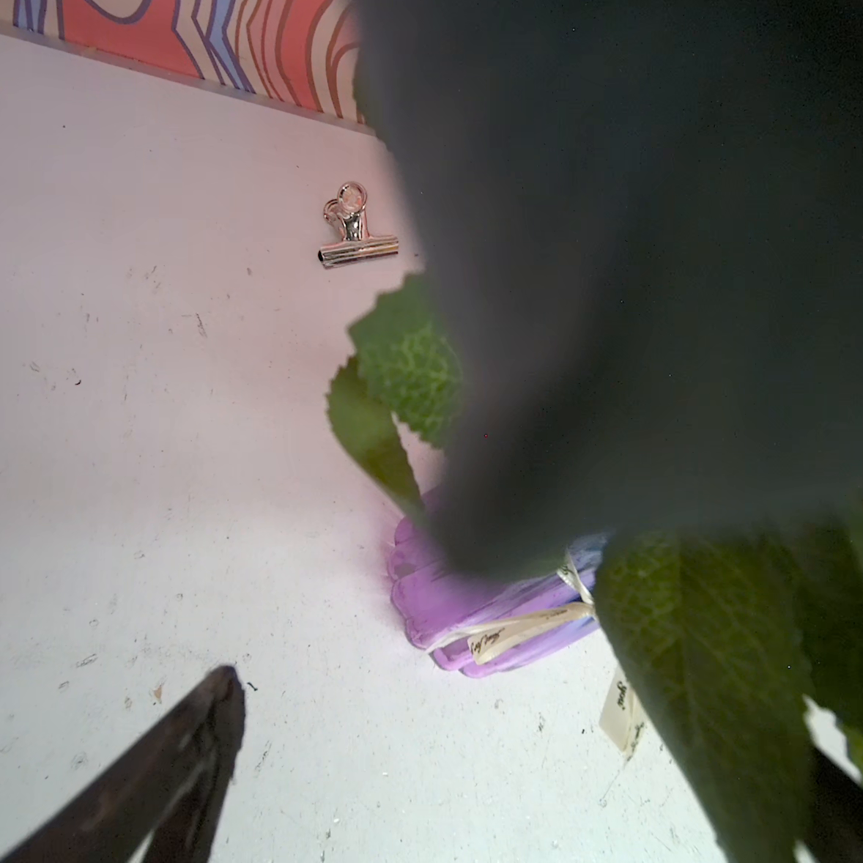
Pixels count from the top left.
To line up with the metal clip, the gripper must shift left.
The approach-axis offset between the TCP and the metal clip is 346 mm.
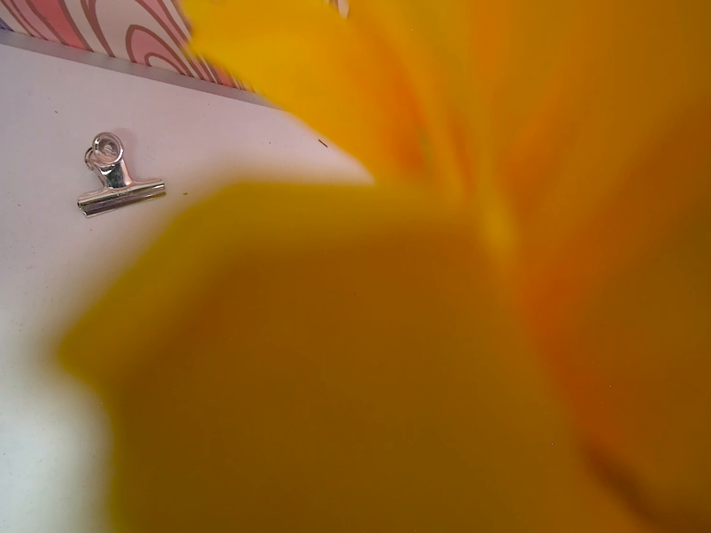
To line up with the silver binder clip, the gripper must shift left.
The approach-axis offset between the TCP and the silver binder clip is 216 mm.
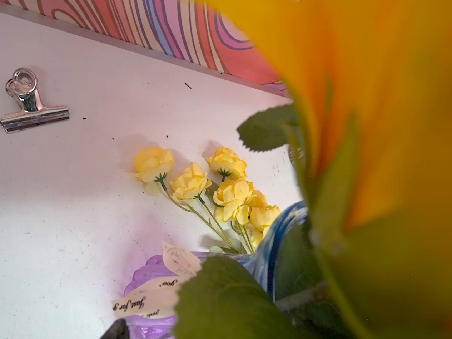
To line up with the silver binder clip, the gripper must shift left.
The approach-axis offset between the TCP and the silver binder clip is 216 mm.
